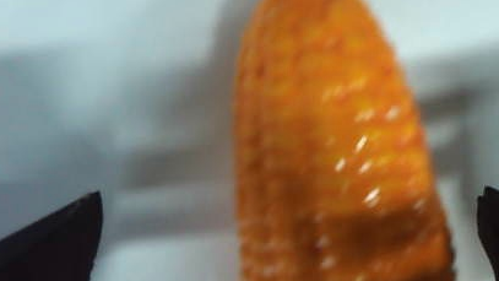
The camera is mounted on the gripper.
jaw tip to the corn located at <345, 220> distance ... 1.1in.
